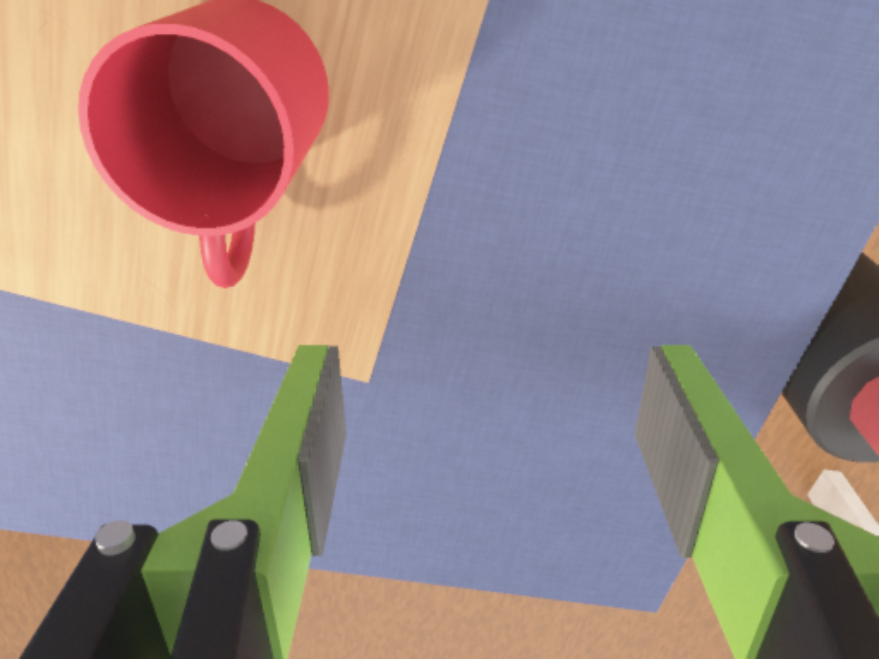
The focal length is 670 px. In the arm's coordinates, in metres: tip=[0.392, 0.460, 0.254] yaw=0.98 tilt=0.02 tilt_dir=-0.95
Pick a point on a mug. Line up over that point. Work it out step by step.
Mug: at (205, 120)
Spot straight below the gripper: (469, 133)
Offset right in the image ≈ -0.117 m
Offset up in the image ≈ 0.006 m
Image right, in the arm's axes = (cos(yaw), sin(yaw)) = (cos(0.98), sin(0.98)) = (0.557, 0.830)
Image up, in the arm's axes = (-sin(yaw), cos(yaw)) = (-0.830, 0.557)
Move = offset right × image right + offset up × image up = -0.117 × (0.557, 0.830) + 0.006 × (-0.830, 0.557) = (-0.070, -0.094) m
New position = tip + move = (0.392, 0.460) + (-0.070, -0.094) = (0.322, 0.366) m
Length of the move = √((-0.070)² + (-0.094)²) = 0.117 m
Already lined up (within 0.02 m)? 0.117 ≥ 0.02, so no
